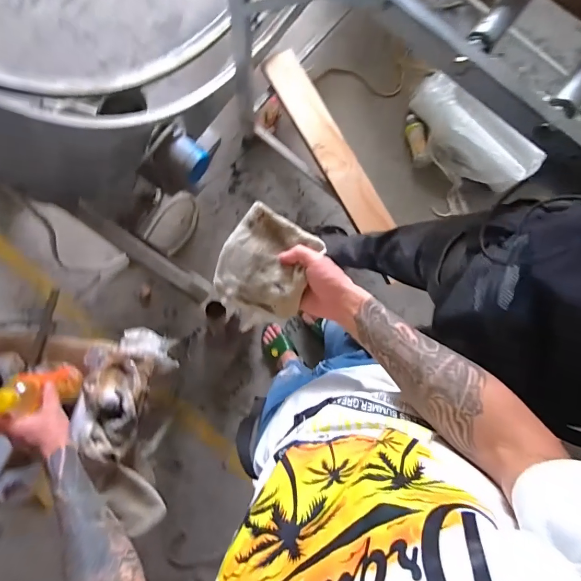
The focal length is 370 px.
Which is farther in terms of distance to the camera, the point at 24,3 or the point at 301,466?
the point at 24,3

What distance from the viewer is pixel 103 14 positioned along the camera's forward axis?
4.348ft

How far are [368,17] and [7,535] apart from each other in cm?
215.9

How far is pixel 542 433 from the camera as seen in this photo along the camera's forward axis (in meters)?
0.364

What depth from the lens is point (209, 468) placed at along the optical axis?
1.339 meters

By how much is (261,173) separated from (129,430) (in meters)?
0.984

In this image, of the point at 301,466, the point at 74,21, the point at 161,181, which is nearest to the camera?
the point at 301,466

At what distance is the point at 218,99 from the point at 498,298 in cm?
101.2

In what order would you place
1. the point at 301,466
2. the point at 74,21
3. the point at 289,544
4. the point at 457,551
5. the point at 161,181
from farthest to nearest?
1. the point at 74,21
2. the point at 161,181
3. the point at 301,466
4. the point at 289,544
5. the point at 457,551

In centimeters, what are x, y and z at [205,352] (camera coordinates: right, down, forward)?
(-30.0, 21.1, 131.6)

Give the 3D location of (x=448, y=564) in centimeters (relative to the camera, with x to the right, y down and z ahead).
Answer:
(8.4, 14.5, 21.8)

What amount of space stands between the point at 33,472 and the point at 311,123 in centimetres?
114.5

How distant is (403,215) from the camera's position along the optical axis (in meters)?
1.534

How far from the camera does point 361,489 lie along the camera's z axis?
0.974 ft

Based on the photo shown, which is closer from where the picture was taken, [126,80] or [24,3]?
[126,80]

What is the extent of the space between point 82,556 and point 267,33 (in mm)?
1371

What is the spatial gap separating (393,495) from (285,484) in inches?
5.23

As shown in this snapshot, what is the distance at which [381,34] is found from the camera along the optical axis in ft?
4.156

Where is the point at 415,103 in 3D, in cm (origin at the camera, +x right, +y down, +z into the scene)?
(46.4, -70.4, 136.0)

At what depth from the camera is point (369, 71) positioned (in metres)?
1.346

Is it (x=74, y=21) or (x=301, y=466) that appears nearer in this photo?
(x=301, y=466)

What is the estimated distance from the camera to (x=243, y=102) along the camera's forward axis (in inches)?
43.33

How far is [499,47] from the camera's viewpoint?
142.5 centimetres
